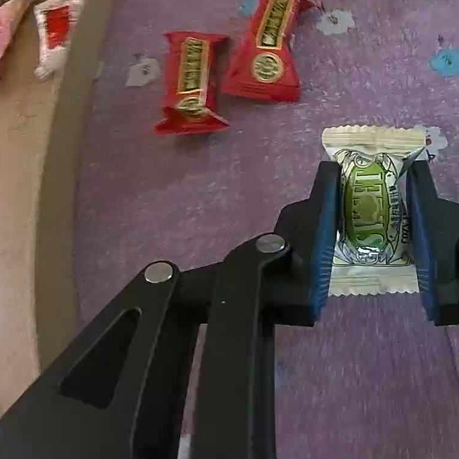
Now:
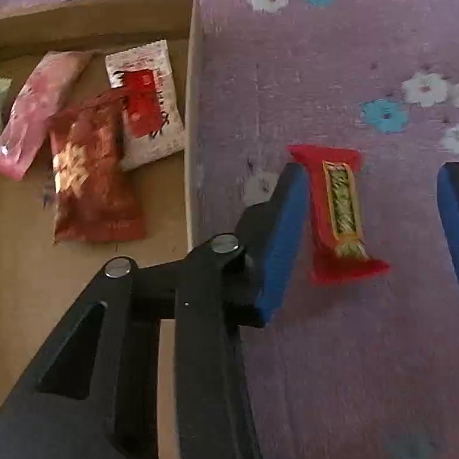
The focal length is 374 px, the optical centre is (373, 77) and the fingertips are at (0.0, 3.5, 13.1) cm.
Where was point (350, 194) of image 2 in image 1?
[200, 60]
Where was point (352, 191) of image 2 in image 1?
[203, 58]
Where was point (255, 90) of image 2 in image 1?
[155, 3]
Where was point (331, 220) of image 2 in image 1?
[178, 82]
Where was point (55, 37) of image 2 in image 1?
out of view
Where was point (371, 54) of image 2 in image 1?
out of view
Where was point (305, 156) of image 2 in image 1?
[175, 36]
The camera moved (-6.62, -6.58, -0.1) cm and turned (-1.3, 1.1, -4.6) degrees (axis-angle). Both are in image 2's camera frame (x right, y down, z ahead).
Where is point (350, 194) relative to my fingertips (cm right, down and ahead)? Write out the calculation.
Match in image 1: (200, 60)
Lens distortion: large, but it has little effect on this depth
With the camera's turn undone = (200, 60) rotated by (1.3, -1.1, 4.6) degrees = (193, 37)
Parallax in x = 193 - 350 = -157 px
Pixels from centre = 193 - 373 = -180 px
Depth = (focal length * move right - pixels from centre * move ahead) / parallax = (374 * (-6.62) - (-180) * (-0.1)) / (-157) = (-2475.88 - 18) / (-157) = -2493.88 / (-157) = 15.9 cm
Right of the camera = (x - centre x) * depth / focal length = (350 - 373) * 15.9 / 374 = -1.0 cm
Down from the camera = (y - centre y) * depth / focal length = (194 - 77) * 15.9 / 374 = 5.0 cm
From the fingertips = (right, down, depth) - fingertips = (-1.0, 5.0, 15.9) - (0.0, 3.5, 13.1) = (-1.0, 1.5, 2.8) cm
Between the fingers? no
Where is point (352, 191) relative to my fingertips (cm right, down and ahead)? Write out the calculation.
Match in image 1: (203, 58)
Lens distortion: large, but it has little effect on this depth
With the camera's turn undone = (203, 58) rotated by (1.3, -1.1, 4.6) degrees = (196, 35)
Parallax in x = 196 - 352 = -156 px
Pixels from centre = 196 - 373 = -177 px
Depth = (focal length * move right - pixels from centre * move ahead) / parallax = (374 * (-6.62) - (-177) * (-0.1)) / (-156) = (-2475.88 - 17.7) / (-156) = -2493.58 / (-156) = 16.0 cm
Right of the camera = (x - centre x) * depth / focal length = (352 - 373) * 16.0 / 374 = -0.9 cm
Down from the camera = (y - centre y) * depth / focal length = (191 - 77) * 16.0 / 374 = 4.9 cm
From the fingertips = (right, down, depth) - fingertips = (-0.9, 4.9, 16.0) - (0.0, 3.5, 13.1) = (-0.9, 1.4, 2.9) cm
Between the fingers? no
